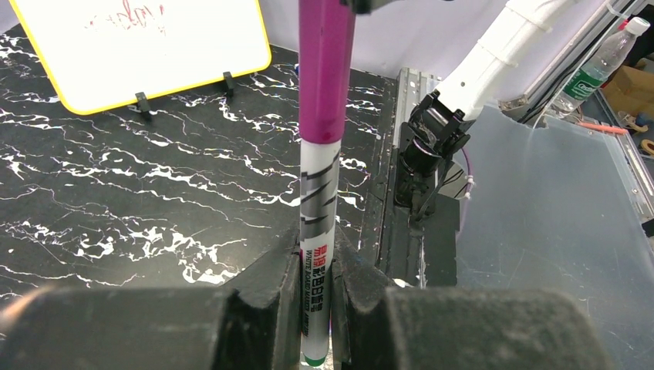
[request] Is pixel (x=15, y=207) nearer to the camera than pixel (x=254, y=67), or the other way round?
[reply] Pixel (x=15, y=207)
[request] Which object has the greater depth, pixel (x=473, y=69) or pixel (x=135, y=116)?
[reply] Pixel (x=135, y=116)
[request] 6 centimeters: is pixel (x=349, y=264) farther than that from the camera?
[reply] Yes
